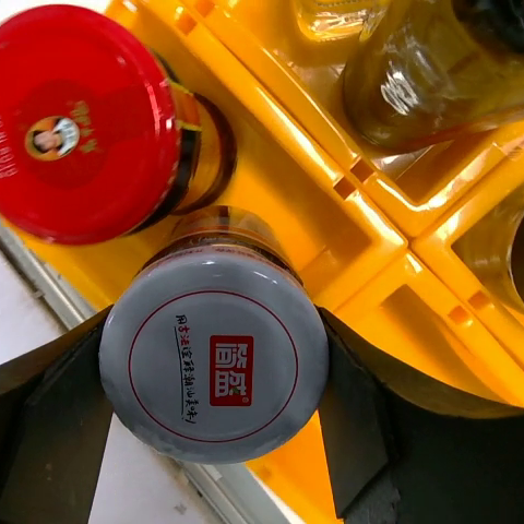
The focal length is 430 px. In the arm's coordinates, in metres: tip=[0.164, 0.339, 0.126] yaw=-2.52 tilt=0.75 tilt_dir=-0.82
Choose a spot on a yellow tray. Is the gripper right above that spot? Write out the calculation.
Yellow tray: at (281, 209)
Spot straight below the gripper: (219, 316)
Error right in the picture: about 0.018 m
Error up in the picture: about 0.036 m
Picture right, in the arm's axes = (cos(yaw), sin(yaw)) = (cos(-2.52), sin(-2.52)) = (-0.813, -0.582)
Picture up, in the arm's axes = (-sin(yaw), cos(yaw)) = (0.582, -0.813)
Move = error right * picture right + error up * picture up = 0.018 * (-0.813, -0.582) + 0.036 * (0.582, -0.813) = (0.006, -0.040) m
Target = tip + move = (0.164, 0.339) + (0.006, -0.040) = (0.170, 0.299) m
Distance to move = sqrt(0.006^2 + (-0.040)^2) = 0.040 m
Lined up (within 0.02 m)? 0.040 >= 0.02, so no
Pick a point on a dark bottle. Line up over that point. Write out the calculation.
Dark bottle: at (423, 82)
Spot straight below the gripper: (219, 316)
Error right in the picture: about 0.063 m
Error up in the picture: about 0.076 m
Picture right, in the arm's axes = (cos(yaw), sin(yaw)) = (cos(-2.52), sin(-2.52)) = (-0.813, -0.582)
Picture up, in the arm's axes = (-sin(yaw), cos(yaw)) = (0.582, -0.813)
Move = error right * picture right + error up * picture up = 0.063 * (-0.813, -0.582) + 0.076 * (0.582, -0.813) = (-0.007, -0.098) m
Target = tip + move = (0.164, 0.339) + (-0.007, -0.098) = (0.157, 0.241) m
Distance to move = sqrt((-0.007)^2 + (-0.098)^2) = 0.098 m
Lined up already (within 0.02 m)? 0.098 >= 0.02, so no
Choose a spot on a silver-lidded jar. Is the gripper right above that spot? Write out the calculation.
Silver-lidded jar: at (213, 355)
Spot straight below the gripper: (219, 316)
Error right in the picture: about 0.006 m
Error up in the picture: about 0.001 m
Picture right, in the arm's axes = (cos(yaw), sin(yaw)) = (cos(-2.52), sin(-2.52)) = (-0.813, -0.582)
Picture up, in the arm's axes = (-sin(yaw), cos(yaw)) = (0.582, -0.813)
Move = error right * picture right + error up * picture up = 0.006 * (-0.813, -0.582) + 0.001 * (0.582, -0.813) = (-0.004, -0.004) m
Target = tip + move = (0.164, 0.339) + (-0.004, -0.004) = (0.160, 0.335) m
Distance to move = sqrt((-0.004)^2 + (-0.004)^2) = 0.006 m
Lined up (within 0.02 m)? 0.006 < 0.02, so yes
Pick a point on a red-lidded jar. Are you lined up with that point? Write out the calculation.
Red-lidded jar: at (68, 120)
Spot straight below the gripper: (219, 316)
Error right in the picture: about -0.037 m
Error up in the picture: about 0.061 m
Picture right, in the arm's axes = (cos(yaw), sin(yaw)) = (cos(-2.52), sin(-2.52)) = (-0.813, -0.582)
Picture up, in the arm's axes = (-sin(yaw), cos(yaw)) = (0.582, -0.813)
Move = error right * picture right + error up * picture up = -0.037 * (-0.813, -0.582) + 0.061 * (0.582, -0.813) = (0.066, -0.028) m
Target = tip + move = (0.164, 0.339) + (0.066, -0.028) = (0.230, 0.311) m
Distance to move = sqrt(0.066^2 + (-0.028)^2) = 0.072 m
Lined up (within 0.02 m)? 0.072 >= 0.02, so no
